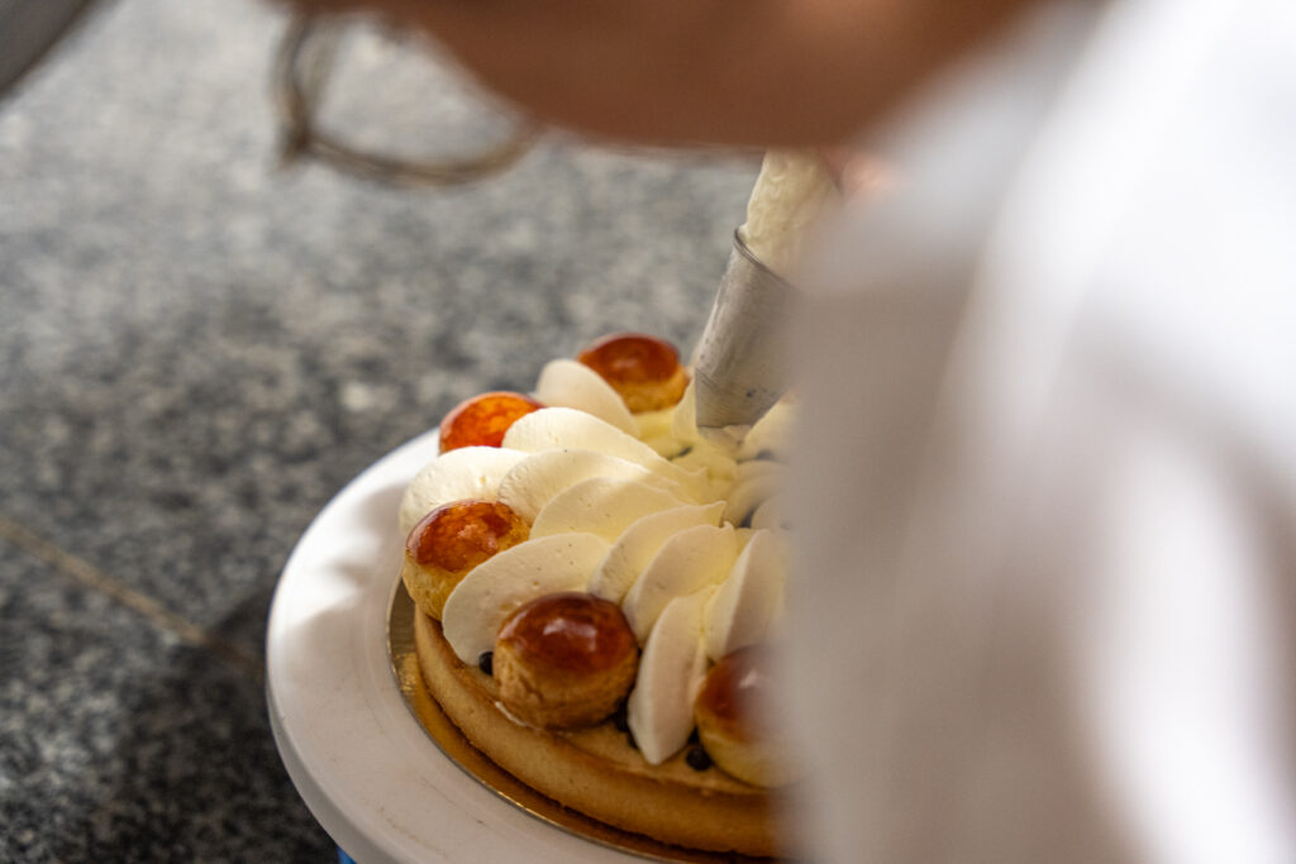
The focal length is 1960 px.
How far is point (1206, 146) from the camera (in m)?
0.35
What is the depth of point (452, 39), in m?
0.34
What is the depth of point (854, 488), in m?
0.36
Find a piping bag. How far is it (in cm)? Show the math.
Pixel: (758, 299)
Opposite edges: (714, 443), (800, 151)
Span in pixels = √((800 - 714)² + (443 - 151)²) = 304 px
True span ≈ 7.6 cm
Distance = focal length × true span / span in pixels = 1960 × 7.6 / 304 = 49.0 cm
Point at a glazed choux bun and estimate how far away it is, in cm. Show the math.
Pixel: (565, 660)
Opposite edges: (499, 687), (633, 633)
Span in pixels = √((633 - 499)² + (687 - 633)²) = 144 px
True span ≈ 3.6 cm
Distance = focal length × true span / span in pixels = 1960 × 3.6 / 144 = 49.0 cm
